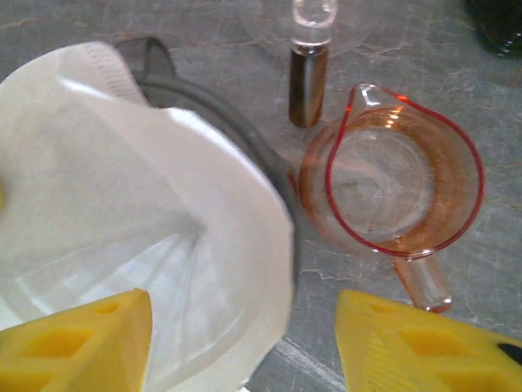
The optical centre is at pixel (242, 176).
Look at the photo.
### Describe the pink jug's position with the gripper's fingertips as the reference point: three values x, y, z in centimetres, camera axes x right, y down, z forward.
(10.8, -3.3, 16.0)

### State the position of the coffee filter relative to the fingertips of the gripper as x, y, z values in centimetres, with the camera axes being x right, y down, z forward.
(-3.7, -3.1, 2.1)

